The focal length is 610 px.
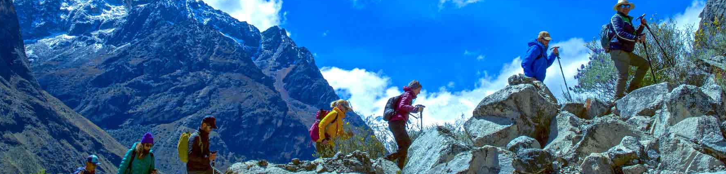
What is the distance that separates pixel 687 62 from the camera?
8638 millimetres

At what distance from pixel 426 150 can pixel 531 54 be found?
335 centimetres

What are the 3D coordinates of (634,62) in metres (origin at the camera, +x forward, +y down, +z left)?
(8.15, -0.33, -3.56)

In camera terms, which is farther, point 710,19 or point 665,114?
point 710,19

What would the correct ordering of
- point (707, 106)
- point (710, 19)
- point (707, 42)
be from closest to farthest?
point (707, 106) → point (707, 42) → point (710, 19)

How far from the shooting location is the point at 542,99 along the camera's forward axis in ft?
24.5

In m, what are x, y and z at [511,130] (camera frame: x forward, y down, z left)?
(7.09, 0.50, -1.71)

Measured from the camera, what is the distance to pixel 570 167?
5.59 meters

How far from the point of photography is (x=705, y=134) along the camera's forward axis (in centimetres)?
534

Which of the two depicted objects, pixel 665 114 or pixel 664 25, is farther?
pixel 664 25

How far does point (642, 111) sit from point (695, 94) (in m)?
0.86

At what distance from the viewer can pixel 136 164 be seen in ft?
25.8

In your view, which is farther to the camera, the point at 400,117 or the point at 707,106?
the point at 400,117

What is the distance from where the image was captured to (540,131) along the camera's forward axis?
730 cm

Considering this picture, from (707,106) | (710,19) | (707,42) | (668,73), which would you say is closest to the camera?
(707,106)

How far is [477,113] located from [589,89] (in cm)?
437

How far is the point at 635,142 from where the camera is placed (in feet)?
18.2

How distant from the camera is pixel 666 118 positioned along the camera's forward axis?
19.7 ft

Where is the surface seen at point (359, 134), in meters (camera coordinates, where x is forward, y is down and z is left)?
(9.53, 0.74, 0.06)

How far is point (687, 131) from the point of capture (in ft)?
18.0

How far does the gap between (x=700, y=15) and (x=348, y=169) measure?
17.3 metres

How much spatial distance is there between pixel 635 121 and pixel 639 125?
0.11 meters

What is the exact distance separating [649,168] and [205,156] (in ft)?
16.7
